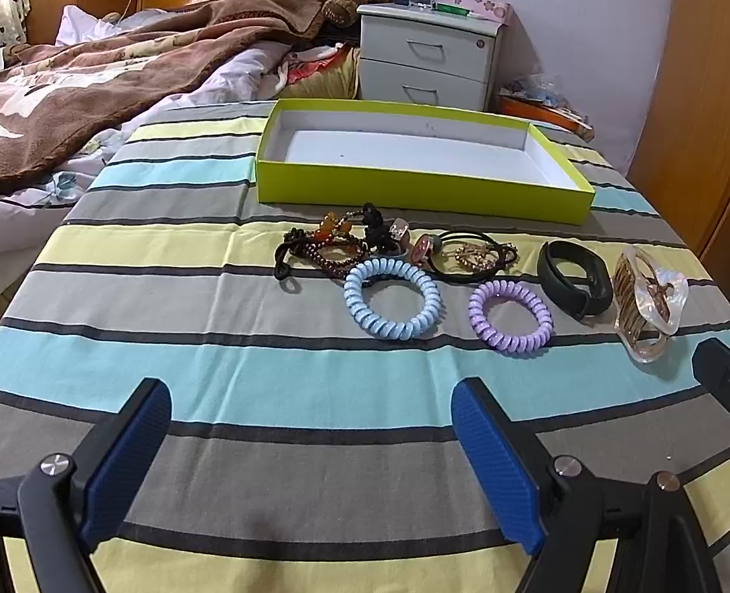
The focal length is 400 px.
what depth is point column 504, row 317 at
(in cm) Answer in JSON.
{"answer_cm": 22.5}
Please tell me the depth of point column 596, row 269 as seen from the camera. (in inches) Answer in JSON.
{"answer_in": 9.8}
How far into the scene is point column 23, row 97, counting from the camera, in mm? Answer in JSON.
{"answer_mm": 602}
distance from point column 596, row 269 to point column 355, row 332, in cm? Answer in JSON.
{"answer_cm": 17.7}
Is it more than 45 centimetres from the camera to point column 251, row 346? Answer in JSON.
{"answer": false}
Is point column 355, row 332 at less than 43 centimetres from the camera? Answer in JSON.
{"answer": true}
